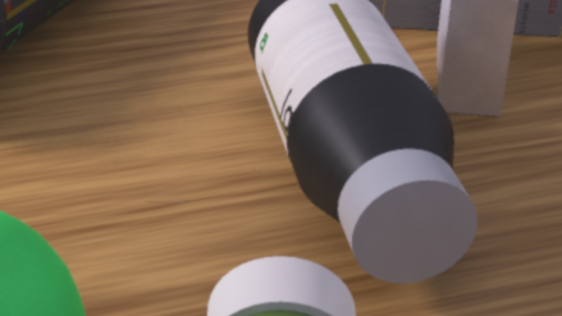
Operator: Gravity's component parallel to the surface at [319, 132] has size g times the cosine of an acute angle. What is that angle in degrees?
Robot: Approx. 32°.
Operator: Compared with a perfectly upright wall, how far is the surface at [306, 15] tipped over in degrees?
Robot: Approx. 66°.
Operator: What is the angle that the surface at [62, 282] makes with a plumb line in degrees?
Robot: Approx. 27°.
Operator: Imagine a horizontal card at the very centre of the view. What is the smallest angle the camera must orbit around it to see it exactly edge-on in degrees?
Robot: Approx. 34°.
